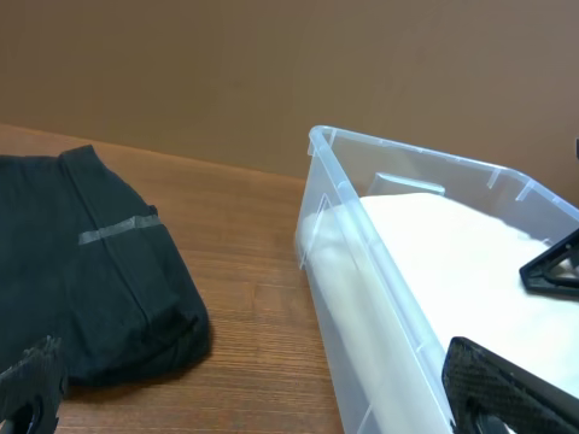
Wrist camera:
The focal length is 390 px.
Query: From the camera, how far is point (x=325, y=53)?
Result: 0.547 metres
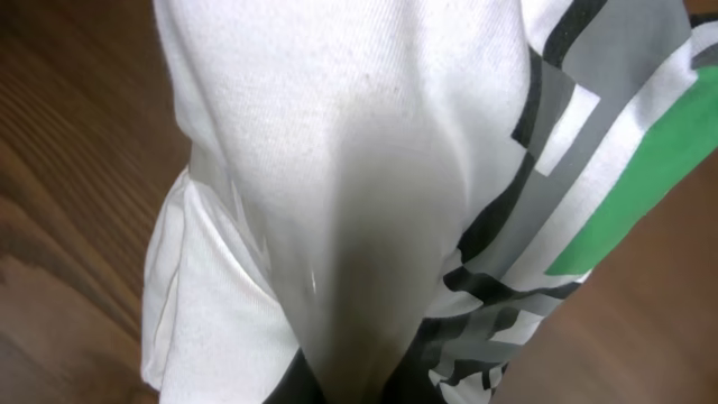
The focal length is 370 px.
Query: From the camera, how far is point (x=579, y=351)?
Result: 0.253 metres
